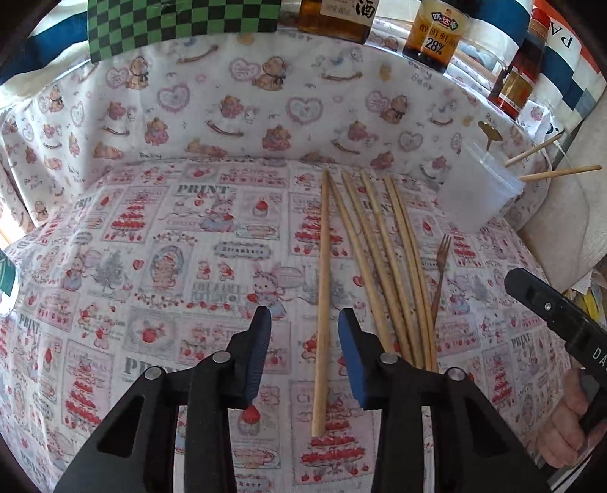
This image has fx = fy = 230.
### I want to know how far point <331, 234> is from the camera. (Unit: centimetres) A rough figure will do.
approx. 20cm

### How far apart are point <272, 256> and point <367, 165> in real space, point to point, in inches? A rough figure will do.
approx. 7in

